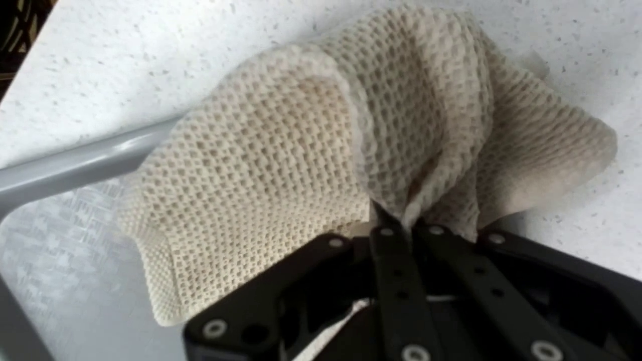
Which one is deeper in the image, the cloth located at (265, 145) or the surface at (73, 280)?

the surface at (73, 280)

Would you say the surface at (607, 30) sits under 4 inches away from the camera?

no

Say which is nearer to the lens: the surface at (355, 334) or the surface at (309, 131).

the surface at (355, 334)

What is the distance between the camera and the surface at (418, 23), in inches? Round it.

5 inches

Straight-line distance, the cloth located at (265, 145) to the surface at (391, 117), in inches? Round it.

2 inches

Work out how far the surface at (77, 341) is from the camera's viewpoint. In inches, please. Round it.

9 inches

